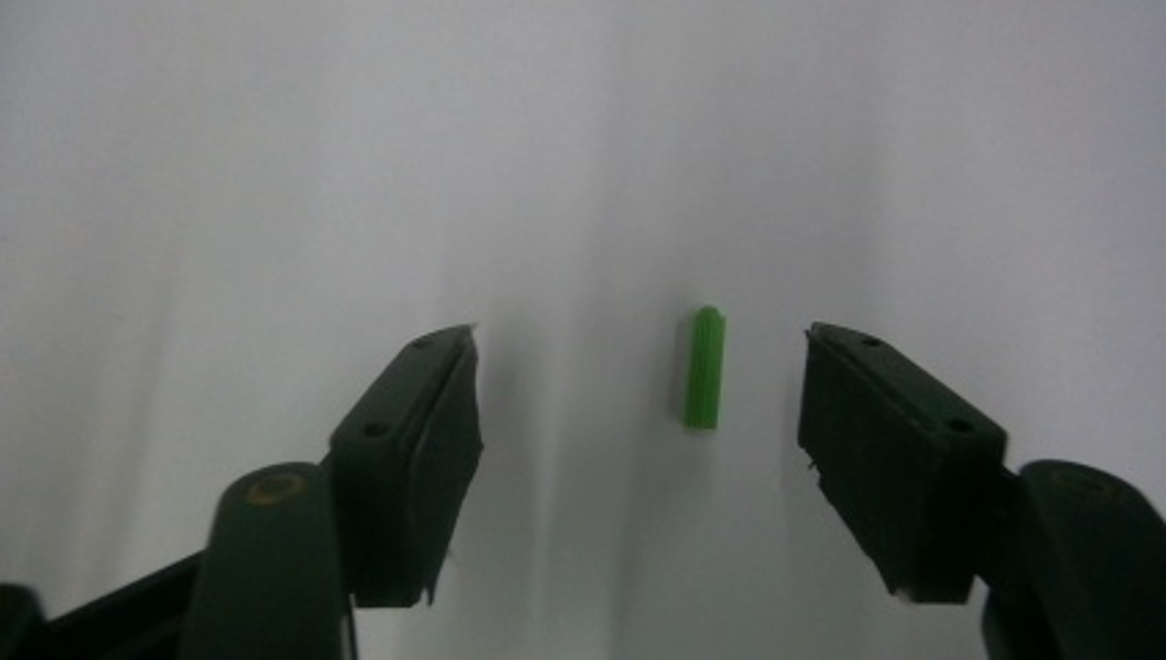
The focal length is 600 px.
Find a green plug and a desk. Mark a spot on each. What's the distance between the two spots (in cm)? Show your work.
Green plug: pixel (702, 367), depth: about 12.5 cm
Desk: pixel (207, 166), depth: about 12.3 cm
Difference across the image: about 11.1 cm
Depth difference = 12.5 - 12.3 = 0.2 cm
Total distance = sqrt(difference across the image^2 + depth difference^2) = sqrt(11.1^2 + 0.2^2) = 11.1 cm
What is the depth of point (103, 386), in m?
0.117
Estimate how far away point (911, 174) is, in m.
0.137
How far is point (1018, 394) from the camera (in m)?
0.134
